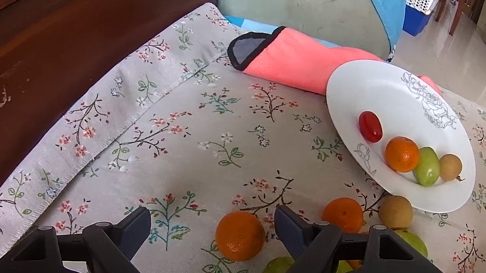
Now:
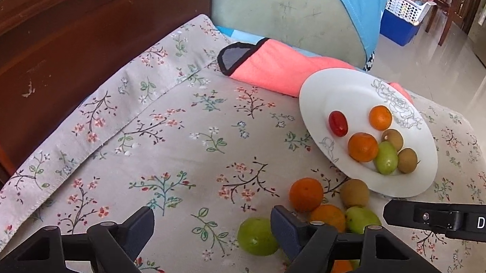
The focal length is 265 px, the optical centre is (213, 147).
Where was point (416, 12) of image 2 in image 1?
[427, 1]
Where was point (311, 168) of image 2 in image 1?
[344, 182]
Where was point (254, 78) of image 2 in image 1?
[272, 72]
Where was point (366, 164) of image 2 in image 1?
[405, 175]
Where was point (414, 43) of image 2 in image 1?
[425, 33]
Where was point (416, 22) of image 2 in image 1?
[427, 11]
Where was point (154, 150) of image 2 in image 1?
[155, 165]
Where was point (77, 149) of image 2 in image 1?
[63, 166]
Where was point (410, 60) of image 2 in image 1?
[423, 50]
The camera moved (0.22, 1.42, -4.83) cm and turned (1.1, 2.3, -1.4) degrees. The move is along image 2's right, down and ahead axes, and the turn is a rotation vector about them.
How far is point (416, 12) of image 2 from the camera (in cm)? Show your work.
Match in image 1: (427, 1)
Lens distortion: too large to triangulate
Depth by eye ≈ 109.9 cm
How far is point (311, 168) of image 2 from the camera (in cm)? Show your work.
Match in image 1: (344, 182)
Lens distortion: too large to triangulate
Depth by eye ≈ 24.6 cm
